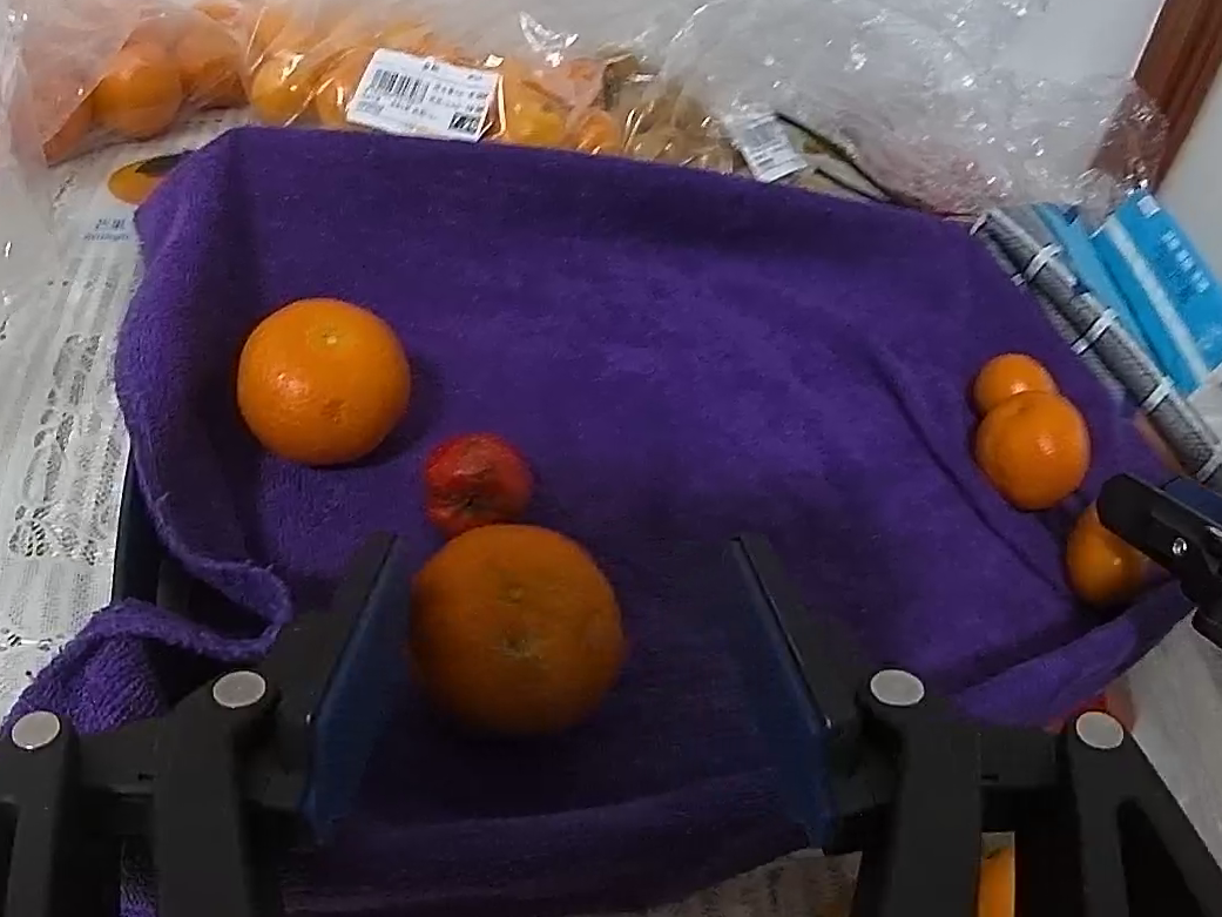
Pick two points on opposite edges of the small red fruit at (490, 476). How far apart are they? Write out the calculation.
Actual span ≈ 2.4 cm
Edges: (424, 497), (527, 465)
Span in pixels = √((527 - 424)² + (497 - 465)²) = 108 px
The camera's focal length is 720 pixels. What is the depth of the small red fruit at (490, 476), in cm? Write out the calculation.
Depth = focal length × actual span / span in pixels = 720 × 2.4 / 108 = 16.0 cm
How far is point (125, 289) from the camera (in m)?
0.194
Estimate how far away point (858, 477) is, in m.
0.211
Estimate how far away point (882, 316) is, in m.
0.277
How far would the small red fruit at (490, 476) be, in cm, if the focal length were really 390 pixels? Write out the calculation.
Depth = focal length × actual span / span in pixels = 390 × 2.4 / 108 = 8.7 cm
